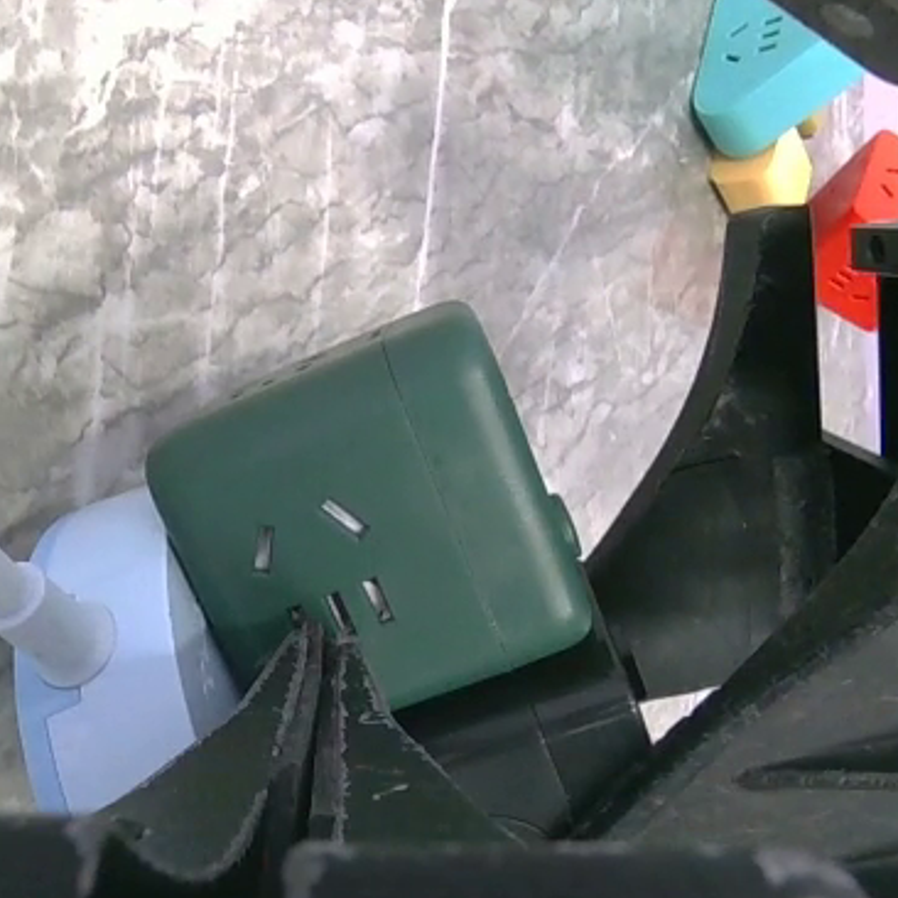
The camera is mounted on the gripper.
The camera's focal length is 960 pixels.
**How far does the arm still need to advance before the fingertips are even with the socket block at (361, 489)?**
Around 1.6 centimeters to go.

**In which direction and by how much should the end effector translate sideways to align with the socket block at (361, 489)?**
Best guess: 0.5 centimeters right.

